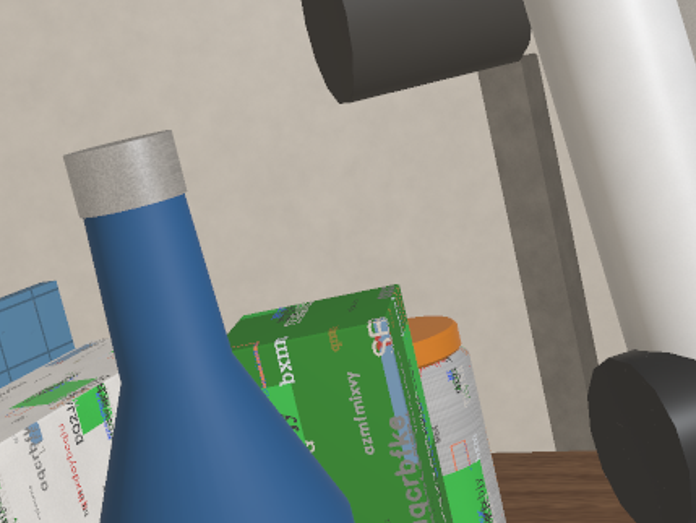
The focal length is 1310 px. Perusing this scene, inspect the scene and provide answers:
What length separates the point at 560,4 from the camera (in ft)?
1.57

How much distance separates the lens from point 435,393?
28.13 inches

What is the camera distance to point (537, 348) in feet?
8.54

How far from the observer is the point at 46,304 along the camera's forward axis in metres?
1.17

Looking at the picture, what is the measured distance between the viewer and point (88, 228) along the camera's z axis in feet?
1.15

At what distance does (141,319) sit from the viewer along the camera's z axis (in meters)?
0.35

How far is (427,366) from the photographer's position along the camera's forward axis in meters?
0.72

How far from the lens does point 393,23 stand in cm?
78.5

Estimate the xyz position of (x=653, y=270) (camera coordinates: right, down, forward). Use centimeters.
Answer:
(11.0, 0.3, 47.2)

